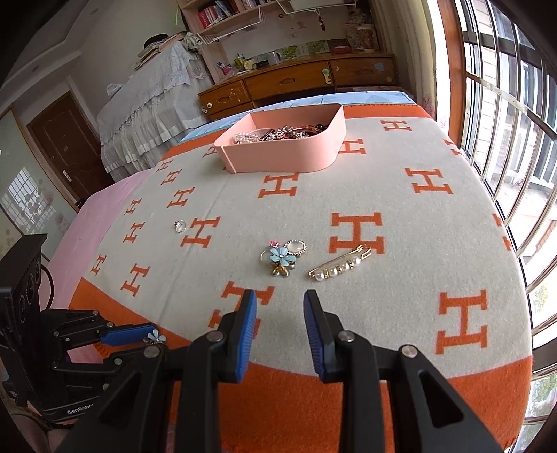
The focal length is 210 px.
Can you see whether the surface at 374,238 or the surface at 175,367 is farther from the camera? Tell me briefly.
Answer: The surface at 374,238, by depth.
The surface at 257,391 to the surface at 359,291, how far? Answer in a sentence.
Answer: The distance is about 101 mm.
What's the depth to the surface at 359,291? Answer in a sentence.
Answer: Its depth is about 143 mm.
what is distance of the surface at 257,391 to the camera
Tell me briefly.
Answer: Estimated at 118 mm.
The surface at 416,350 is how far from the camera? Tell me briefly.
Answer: Close to 63 mm.
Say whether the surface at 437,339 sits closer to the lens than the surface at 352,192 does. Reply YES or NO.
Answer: YES
